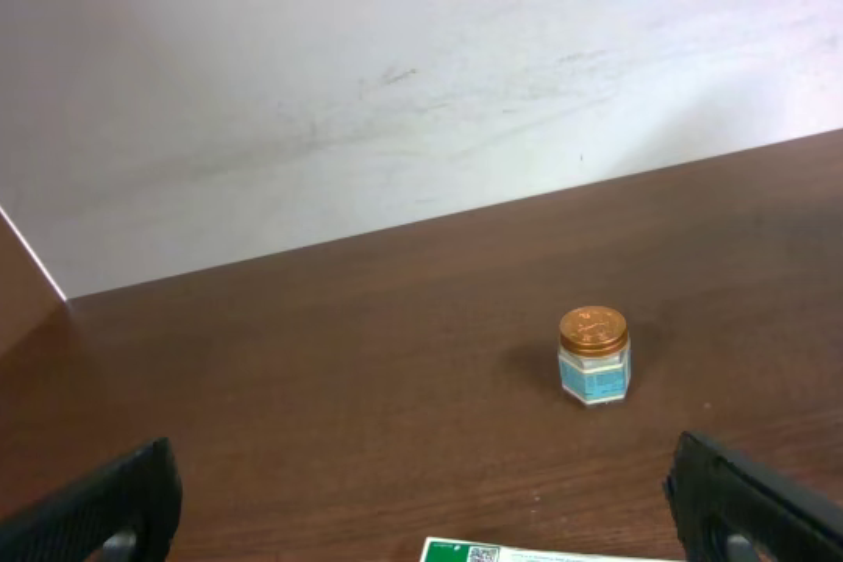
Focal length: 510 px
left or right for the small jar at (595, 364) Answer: Right
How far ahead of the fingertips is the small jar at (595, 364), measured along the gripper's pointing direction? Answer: Roughly 0.177m
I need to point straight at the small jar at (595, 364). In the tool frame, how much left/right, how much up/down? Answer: 0.098m to the right / 0.103m down
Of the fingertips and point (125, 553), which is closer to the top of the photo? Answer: The fingertips
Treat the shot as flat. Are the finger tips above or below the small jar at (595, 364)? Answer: Below
